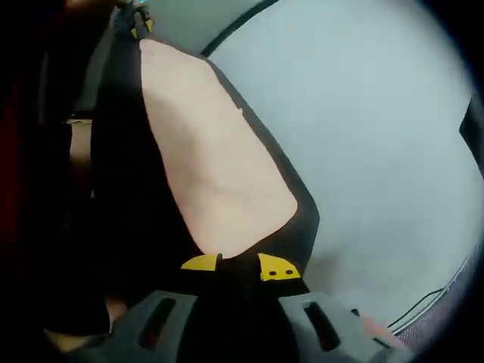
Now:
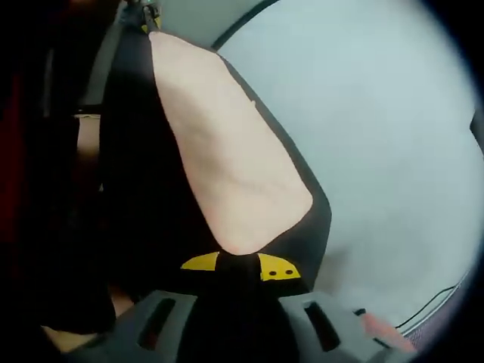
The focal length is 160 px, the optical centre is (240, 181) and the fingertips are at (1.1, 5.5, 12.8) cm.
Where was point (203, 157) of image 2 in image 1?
[188, 169]
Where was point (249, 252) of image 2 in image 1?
[234, 257]
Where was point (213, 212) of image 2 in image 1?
[196, 222]
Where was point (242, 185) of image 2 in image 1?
[226, 194]
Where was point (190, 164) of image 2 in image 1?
[174, 175]
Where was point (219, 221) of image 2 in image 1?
[202, 230]
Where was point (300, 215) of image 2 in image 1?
[285, 219]
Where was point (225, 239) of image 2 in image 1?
[208, 247]
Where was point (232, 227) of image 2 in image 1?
[214, 234]
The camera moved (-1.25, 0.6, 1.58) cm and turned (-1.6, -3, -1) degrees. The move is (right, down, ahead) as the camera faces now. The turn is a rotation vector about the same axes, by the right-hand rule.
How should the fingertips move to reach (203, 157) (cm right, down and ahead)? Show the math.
Same point in image 1: (188, 169)
Lens distortion: small
Without the rotation = (188, 169) rotated by (1.6, 3, 1) degrees = (197, 164)
Disparity in y = 164 - 157 = 7 px, too small to triangulate
Depth by eye: about 19.0 cm
Right of the camera = (x - centre x) * depth / focal length = (203 - 240) * 19.0 / 160 = -4.4 cm
Down from the camera = (y - centre y) * depth / focal length = (157 - 181) * 19.0 / 160 = -2.9 cm
From the fingertips = (right, down, depth) - fingertips = (-4.4, -2.9, 19.0) - (1.1, 5.5, 12.8) = (-5.5, -8.4, 6.2) cm
Is that point where the fingertips would close? no
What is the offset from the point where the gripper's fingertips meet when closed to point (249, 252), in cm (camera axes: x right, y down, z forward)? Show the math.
Same point in image 1: (234, 257)
Lens distortion: small
Without the rotation = (234, 257) rotated by (1.6, 3, 1) degrees = (241, 251)
Disparity in x = 241 - 249 = -8 px, too small to triangulate
Depth by eye: about 16.7 cm
Right of the camera: about 1.0 cm
Down from the camera: about 8.1 cm
From the fingertips = (right, down, depth) - fingertips = (1.0, 8.1, 16.7) - (1.1, 5.5, 12.8) = (-0.1, 2.6, 3.9) cm
Is that point where the fingertips would close? no
